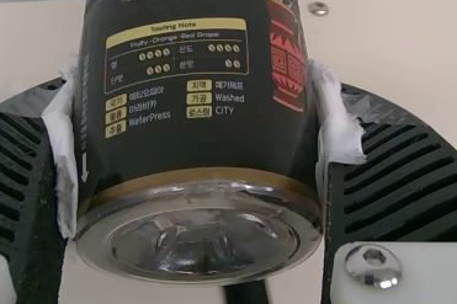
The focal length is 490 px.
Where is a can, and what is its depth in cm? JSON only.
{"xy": [195, 127], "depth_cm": 9.1}
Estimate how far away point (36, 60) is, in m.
0.271
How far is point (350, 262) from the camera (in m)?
0.063
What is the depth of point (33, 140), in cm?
9.6
